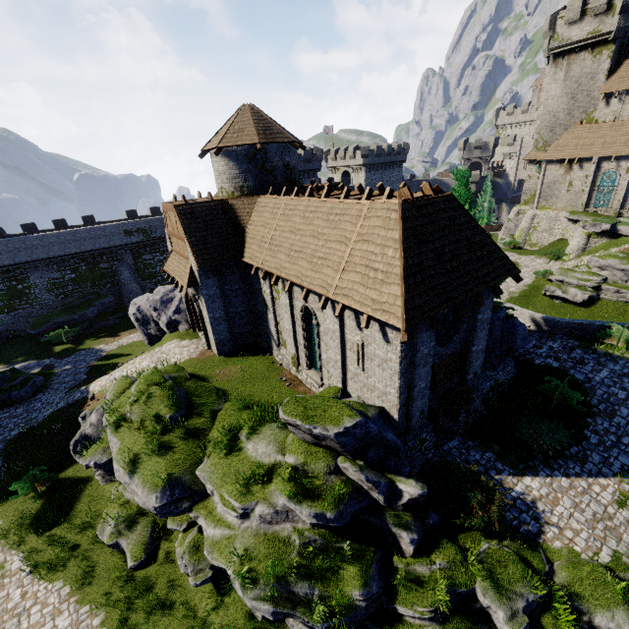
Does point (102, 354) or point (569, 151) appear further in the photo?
point (569, 151)

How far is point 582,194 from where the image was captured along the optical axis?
116 ft

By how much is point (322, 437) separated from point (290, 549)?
12.2ft

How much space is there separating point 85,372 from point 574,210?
5314cm

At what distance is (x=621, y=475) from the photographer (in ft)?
41.9

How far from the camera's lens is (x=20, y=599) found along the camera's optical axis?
40.8 feet

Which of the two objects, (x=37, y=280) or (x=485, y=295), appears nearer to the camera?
(x=485, y=295)

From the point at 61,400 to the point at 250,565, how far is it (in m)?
19.9

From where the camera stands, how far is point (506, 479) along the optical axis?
1290 centimetres

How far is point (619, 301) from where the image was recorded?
80.7 feet

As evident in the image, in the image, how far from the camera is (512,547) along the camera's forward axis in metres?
10.6

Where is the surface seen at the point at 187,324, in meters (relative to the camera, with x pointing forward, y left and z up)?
(24.31, 9.84, -0.80)

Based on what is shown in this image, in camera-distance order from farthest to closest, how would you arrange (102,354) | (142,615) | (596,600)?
(102,354)
(142,615)
(596,600)

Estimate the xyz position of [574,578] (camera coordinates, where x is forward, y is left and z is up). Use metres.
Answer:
(10.00, -8.27, -8.39)

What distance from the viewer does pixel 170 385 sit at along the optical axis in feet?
50.5

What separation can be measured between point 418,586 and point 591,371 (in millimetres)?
13921

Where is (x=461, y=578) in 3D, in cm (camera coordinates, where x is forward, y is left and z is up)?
(979, -457, -821)

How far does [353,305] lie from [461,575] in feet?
30.1

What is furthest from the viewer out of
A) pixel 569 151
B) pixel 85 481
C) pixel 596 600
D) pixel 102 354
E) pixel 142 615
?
pixel 569 151

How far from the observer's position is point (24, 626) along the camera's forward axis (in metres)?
11.7

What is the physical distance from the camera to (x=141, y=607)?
11.8 m

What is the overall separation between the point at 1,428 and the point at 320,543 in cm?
2388

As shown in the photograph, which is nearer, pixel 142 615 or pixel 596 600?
pixel 596 600
